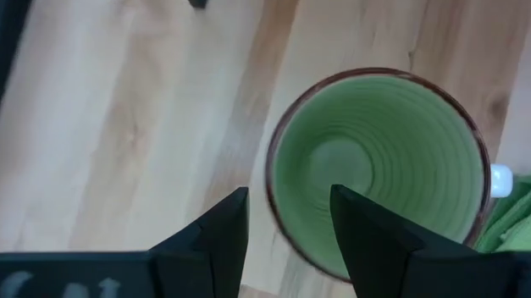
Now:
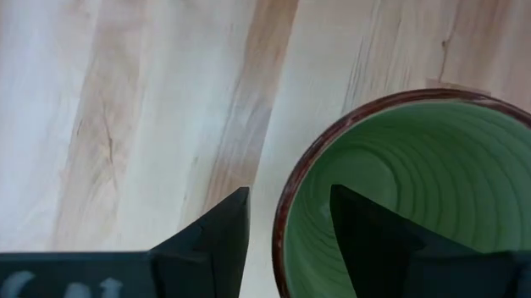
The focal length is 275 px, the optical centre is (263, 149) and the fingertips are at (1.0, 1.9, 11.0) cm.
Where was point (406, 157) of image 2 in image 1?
[378, 143]
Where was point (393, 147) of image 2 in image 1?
[368, 134]
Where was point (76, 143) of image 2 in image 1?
[105, 133]
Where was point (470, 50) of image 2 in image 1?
[430, 61]
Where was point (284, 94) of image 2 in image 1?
[280, 92]
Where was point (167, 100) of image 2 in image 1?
[183, 98]
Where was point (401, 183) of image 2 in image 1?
[375, 167]
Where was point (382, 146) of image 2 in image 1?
[359, 133]
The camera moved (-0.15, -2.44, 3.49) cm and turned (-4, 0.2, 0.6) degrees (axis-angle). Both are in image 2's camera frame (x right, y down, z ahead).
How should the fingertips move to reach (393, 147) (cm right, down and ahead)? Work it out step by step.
Same point in image 1: (368, 134)
Lens distortion: small
With the camera's turn undone = (368, 134) rotated by (4, -0.2, -0.6) degrees = (367, 114)
Parallax in y = 114 - 147 = -33 px
Pixels from centre = 114 - 149 = -35 px
Depth = (focal length × move down - pixels from centre × move ahead) / parallax = (275 × (-2.44) - (-35) × 3.49) / (-33) = (-671 - (-122.15)) / (-33) = -548.85 / (-33) = 16.6 cm
Right of the camera = (x - centre x) × depth / focal length = (393 - 263) × 16.6 / 275 = 7.8 cm
Down from the camera = (y - centre y) × depth / focal length = (147 - 149) × 16.6 / 275 = -0.1 cm
Offset = (right, down, depth) - fingertips = (7.8, -0.1, 16.6) - (1.0, 1.9, 11.0) = (6.8, -2.0, 5.6) cm
Would closing now pinch that exact spot? no
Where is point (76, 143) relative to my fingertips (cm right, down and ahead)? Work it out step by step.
Same point in image 1: (105, 133)
Lens distortion: small
With the camera's turn undone = (105, 133) rotated by (4, -0.2, -0.6) degrees = (102, 115)
Parallax in y = 115 - 143 = -28 px
Pixels from centre = 115 - 149 = -34 px
Depth = (focal length × move down - pixels from centre × move ahead) / parallax = (275 × (-2.44) - (-34) × 3.49) / (-28) = (-671 - (-118.66)) / (-28) = -552.34 / (-28) = 19.7 cm
Right of the camera = (x - centre x) × depth / focal length = (76 - 263) × 19.7 / 275 = -13.4 cm
Down from the camera = (y - centre y) × depth / focal length = (143 - 149) × 19.7 / 275 = -0.4 cm
Offset = (right, down, depth) - fingertips = (-13.4, -0.4, 19.7) - (1.0, 1.9, 11.0) = (-14.4, -2.3, 8.7) cm
Would closing now pinch that exact spot? no
